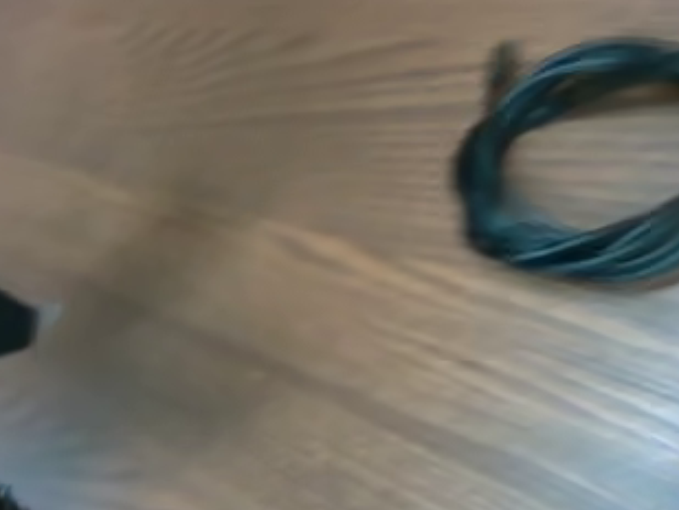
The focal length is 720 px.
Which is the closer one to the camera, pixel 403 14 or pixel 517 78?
pixel 517 78

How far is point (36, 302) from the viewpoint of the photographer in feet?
1.746

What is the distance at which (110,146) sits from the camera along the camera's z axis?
1.736 ft

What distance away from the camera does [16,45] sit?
656 mm

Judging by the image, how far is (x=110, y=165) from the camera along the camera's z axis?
523mm

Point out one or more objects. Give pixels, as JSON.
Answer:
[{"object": "cables", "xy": [631, 154]}]

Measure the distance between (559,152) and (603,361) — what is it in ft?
0.325

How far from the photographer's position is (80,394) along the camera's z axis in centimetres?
47.6

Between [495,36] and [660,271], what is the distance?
0.161m

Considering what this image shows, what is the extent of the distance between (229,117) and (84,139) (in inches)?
5.96

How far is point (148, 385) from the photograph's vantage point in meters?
0.441

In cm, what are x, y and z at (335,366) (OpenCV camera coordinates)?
(-0.2, 5.7, 36.7)

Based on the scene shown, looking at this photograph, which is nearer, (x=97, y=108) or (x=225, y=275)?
(x=225, y=275)

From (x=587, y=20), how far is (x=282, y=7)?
206mm

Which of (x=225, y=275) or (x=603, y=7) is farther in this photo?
(x=225, y=275)

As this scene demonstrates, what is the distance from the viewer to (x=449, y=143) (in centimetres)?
36.5

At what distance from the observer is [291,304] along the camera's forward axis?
394mm

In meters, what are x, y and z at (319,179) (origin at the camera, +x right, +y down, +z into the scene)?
(-0.011, -0.043, 0.407)
